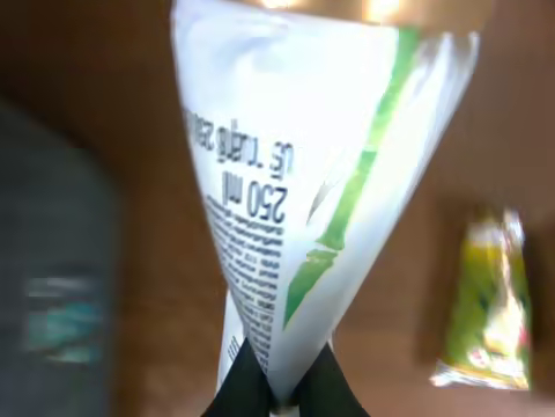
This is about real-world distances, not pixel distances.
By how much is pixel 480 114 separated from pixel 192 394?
0.407 m

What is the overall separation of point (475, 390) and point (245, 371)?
0.353 m

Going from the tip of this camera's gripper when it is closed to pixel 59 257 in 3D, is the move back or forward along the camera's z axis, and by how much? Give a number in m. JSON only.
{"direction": "forward", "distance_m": 0.195}

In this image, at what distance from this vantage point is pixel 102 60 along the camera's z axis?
1.510ft

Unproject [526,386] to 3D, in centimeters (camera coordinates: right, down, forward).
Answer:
(21.4, 15.3, 31.2)

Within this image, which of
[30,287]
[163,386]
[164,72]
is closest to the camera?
[30,287]

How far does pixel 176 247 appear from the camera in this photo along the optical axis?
1.335ft

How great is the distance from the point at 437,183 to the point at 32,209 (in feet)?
1.140

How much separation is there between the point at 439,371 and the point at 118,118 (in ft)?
1.429

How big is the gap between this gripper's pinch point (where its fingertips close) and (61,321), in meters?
0.267

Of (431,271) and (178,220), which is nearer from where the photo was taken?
(431,271)

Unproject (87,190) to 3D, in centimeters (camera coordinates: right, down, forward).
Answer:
(-16.3, -1.5, 32.7)

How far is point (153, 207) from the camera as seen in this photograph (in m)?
0.419

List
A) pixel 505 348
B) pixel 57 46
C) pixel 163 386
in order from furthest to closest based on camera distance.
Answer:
1. pixel 57 46
2. pixel 163 386
3. pixel 505 348

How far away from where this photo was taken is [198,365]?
38.3cm

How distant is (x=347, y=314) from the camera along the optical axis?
366mm

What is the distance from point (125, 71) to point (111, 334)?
0.298 metres

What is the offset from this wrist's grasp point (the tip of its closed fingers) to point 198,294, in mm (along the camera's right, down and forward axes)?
(-85, 56, 300)

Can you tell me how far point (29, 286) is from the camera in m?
0.258

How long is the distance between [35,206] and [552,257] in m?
0.437

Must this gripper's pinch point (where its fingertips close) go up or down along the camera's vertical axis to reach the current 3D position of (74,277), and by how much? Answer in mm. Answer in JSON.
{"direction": "down", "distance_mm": 22}

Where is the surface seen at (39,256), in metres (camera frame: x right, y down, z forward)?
(-0.167, 0.034, 0.268)

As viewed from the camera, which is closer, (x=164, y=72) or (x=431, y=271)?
(x=431, y=271)

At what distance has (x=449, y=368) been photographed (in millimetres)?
323

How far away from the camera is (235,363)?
0.075 m

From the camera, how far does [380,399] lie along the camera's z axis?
34.9 cm

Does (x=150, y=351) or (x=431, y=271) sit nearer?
(x=431, y=271)
